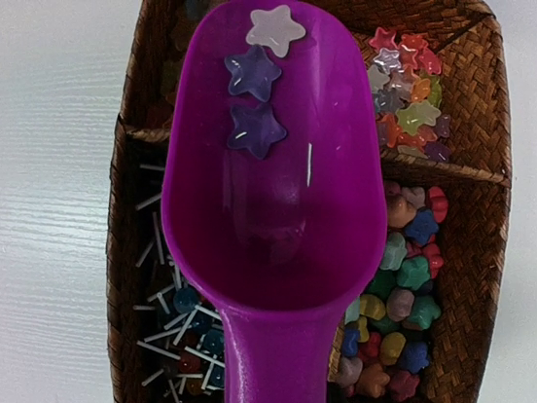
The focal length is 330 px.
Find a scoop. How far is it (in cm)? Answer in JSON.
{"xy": [277, 236], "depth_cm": 11.1}
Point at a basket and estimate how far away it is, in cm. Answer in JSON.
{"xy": [461, 28], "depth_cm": 16.4}
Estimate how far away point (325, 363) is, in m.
0.069
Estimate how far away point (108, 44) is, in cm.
18.9
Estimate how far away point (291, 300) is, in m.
0.074
